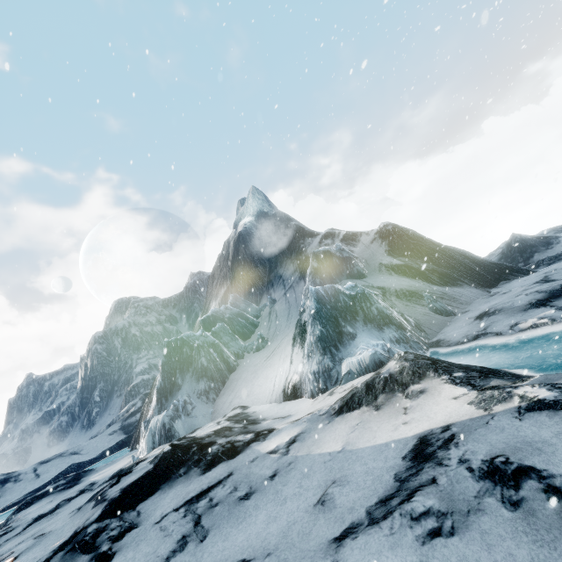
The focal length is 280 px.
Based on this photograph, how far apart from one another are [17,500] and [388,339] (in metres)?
33.5

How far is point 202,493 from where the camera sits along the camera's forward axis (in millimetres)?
7727

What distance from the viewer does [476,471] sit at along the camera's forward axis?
3973mm

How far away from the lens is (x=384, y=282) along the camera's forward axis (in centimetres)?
2364

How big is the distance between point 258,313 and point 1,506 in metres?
29.8

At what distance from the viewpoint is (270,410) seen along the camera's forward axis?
1510cm

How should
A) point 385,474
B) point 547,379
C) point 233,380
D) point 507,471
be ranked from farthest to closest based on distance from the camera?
point 233,380 → point 547,379 → point 385,474 → point 507,471

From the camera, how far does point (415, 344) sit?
47.8 ft

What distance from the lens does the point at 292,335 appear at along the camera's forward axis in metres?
22.3

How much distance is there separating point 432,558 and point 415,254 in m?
26.4

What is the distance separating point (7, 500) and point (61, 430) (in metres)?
31.8

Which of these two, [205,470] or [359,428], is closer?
[359,428]

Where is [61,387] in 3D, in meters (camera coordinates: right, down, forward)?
(-56.31, 27.31, 71.94)

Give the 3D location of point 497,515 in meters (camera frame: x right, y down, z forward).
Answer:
(2.54, 2.74, 3.29)

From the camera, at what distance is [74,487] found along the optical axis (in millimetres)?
18125

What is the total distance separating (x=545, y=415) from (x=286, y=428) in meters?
7.57

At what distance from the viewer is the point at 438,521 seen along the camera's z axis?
3574 millimetres

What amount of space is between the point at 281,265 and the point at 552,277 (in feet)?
94.0

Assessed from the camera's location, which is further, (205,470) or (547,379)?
(205,470)

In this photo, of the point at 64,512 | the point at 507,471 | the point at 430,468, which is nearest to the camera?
the point at 507,471

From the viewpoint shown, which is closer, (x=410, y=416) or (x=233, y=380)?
(x=410, y=416)

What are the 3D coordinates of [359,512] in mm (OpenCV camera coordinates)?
(1279, 3767, 4574)

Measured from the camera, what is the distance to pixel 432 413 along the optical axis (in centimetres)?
641
